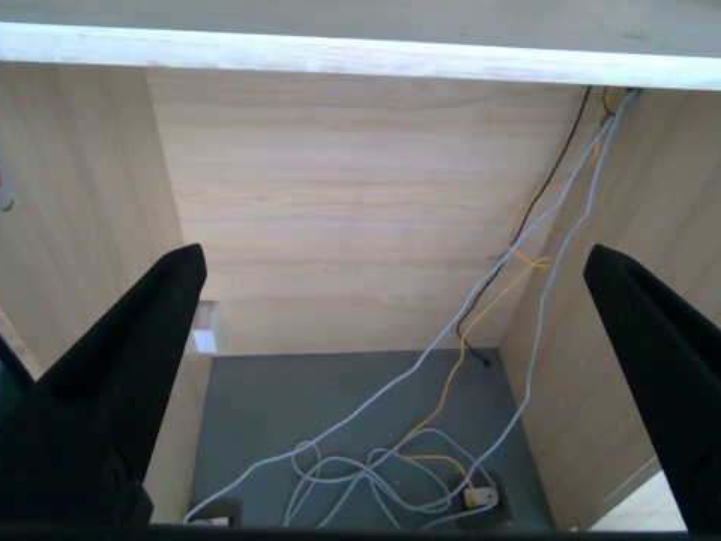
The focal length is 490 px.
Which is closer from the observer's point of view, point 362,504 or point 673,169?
point 673,169

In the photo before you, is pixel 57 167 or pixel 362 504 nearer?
pixel 57 167

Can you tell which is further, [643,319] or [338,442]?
[338,442]

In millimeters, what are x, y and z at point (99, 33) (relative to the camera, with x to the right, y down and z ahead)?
(-121, -110, 238)

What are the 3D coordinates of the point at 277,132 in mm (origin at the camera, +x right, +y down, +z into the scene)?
(-129, -216, 801)

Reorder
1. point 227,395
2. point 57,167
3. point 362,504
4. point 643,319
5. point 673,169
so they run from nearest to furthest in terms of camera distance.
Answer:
point 643,319 → point 57,167 → point 673,169 → point 362,504 → point 227,395

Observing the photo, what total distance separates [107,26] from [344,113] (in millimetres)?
576

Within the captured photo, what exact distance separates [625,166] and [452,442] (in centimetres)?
65.6

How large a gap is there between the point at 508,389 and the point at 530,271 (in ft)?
0.984

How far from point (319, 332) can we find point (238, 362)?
20.7cm

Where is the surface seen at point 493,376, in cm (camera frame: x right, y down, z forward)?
(32.3, 25.6, 120.1)

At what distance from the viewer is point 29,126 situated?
42.6 centimetres

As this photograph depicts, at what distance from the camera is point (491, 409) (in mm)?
1150

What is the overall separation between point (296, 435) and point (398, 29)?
38.01 inches

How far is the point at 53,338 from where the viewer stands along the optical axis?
0.474m

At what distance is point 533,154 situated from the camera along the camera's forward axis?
2.890 ft

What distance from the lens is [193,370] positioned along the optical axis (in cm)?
100.8

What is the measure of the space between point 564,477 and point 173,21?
103.3cm

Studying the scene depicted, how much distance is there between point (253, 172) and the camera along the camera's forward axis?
0.845 meters

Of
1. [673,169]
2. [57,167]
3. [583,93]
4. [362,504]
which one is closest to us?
[57,167]

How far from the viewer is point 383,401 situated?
3.751 feet

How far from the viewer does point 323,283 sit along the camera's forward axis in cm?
104.7

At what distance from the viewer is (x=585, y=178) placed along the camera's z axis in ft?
2.923
